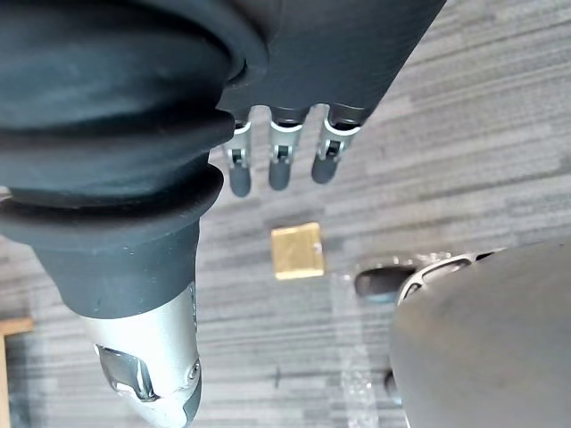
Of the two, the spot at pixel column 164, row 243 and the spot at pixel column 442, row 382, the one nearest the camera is the spot at pixel column 164, row 243.
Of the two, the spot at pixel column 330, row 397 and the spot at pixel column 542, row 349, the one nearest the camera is the spot at pixel column 542, row 349.
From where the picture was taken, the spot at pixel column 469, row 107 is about 541 mm away.
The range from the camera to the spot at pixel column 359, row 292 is 550 mm.
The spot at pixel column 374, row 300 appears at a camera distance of 542 mm.
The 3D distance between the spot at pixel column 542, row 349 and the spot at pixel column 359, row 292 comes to 467 mm.
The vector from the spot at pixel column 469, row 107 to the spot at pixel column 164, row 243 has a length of 678 mm.
